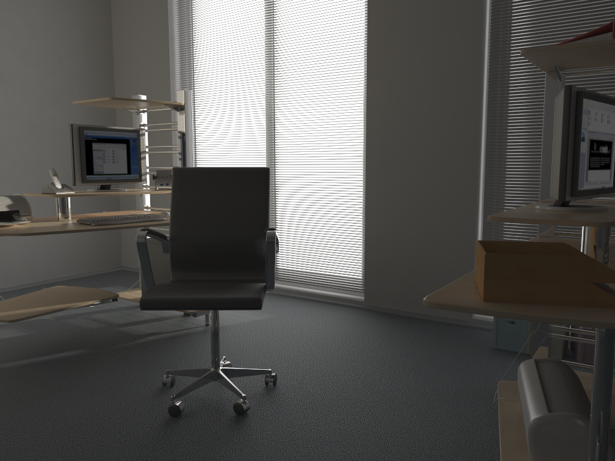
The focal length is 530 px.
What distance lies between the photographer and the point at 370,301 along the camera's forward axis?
3.92 metres

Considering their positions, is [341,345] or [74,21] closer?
[341,345]

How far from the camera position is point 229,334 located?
335cm

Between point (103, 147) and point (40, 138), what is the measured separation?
5.59ft

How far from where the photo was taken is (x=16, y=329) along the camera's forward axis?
3452 millimetres

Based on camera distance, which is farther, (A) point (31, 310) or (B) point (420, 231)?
(B) point (420, 231)

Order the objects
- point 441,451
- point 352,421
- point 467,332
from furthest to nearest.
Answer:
point 467,332 > point 352,421 > point 441,451

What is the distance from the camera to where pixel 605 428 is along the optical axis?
47.2 inches

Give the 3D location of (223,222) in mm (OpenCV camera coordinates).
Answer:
(-409, -39, 2582)

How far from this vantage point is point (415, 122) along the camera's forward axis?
3.59 metres

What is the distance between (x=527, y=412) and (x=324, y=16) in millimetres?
3355

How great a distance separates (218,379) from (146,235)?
74 cm

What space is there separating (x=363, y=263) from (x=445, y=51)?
158 cm

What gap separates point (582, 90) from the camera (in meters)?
1.78

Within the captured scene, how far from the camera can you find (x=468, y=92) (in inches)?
133

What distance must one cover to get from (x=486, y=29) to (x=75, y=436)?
10.4 ft

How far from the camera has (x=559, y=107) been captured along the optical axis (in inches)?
68.9

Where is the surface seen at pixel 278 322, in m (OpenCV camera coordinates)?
(-0.20, 0.62, 3.60)

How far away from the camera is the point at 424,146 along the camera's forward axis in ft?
11.7

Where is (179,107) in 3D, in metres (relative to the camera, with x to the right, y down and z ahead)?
(-0.86, -0.84, 3.61)

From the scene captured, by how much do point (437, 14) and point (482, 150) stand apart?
0.93 metres

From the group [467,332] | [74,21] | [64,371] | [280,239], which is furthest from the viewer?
[74,21]

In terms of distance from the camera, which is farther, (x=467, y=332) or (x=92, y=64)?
(x=92, y=64)
